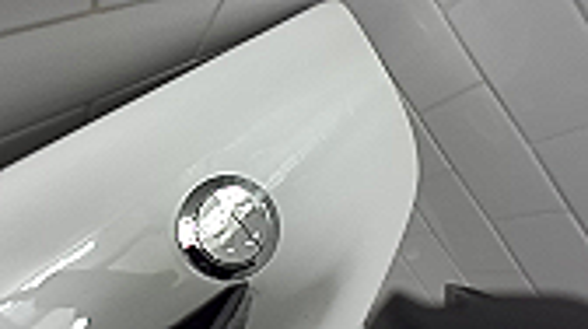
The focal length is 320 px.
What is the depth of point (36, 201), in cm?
14.4
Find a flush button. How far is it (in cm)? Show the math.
Position in the image: (229, 225)
Edge pixels: (176, 227), (278, 227)
Size in the image = 278 - 176 = 102 px
True size ≈ 6.0 cm
Distance = focal length · true size / size in the image = 320 · 6.0 / 102 = 18.8 cm
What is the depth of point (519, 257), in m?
0.367
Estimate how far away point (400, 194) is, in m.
0.261
